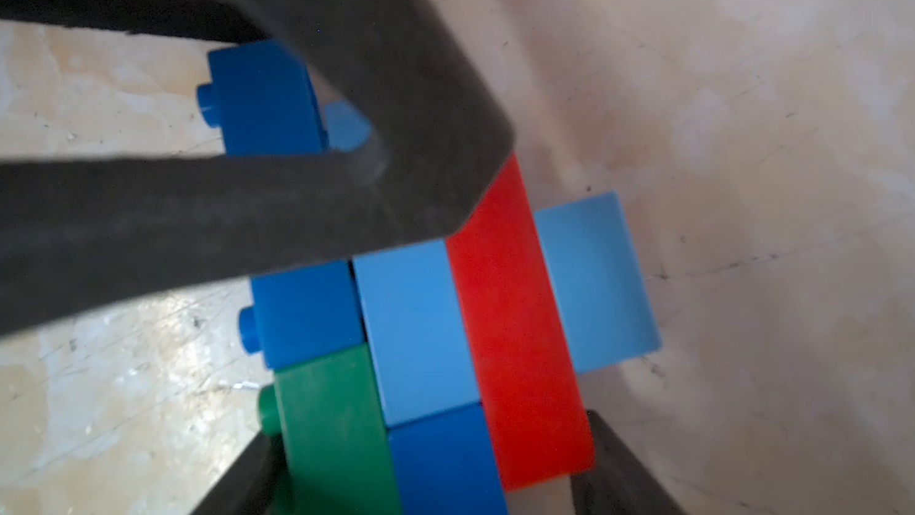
How far does the green brick located at (331, 412) sit to either side of the jaws? (in centimeters)
1.9 centimeters left
Before grasping, in my camera's picture, do I need to go up or down to point straight at the green brick located at (331, 412)?
(A) up
(B) down
A
What's the spacing between the jaw tips and the small blue brick located at (442, 451)? (in centimeters)
1.8 centimeters
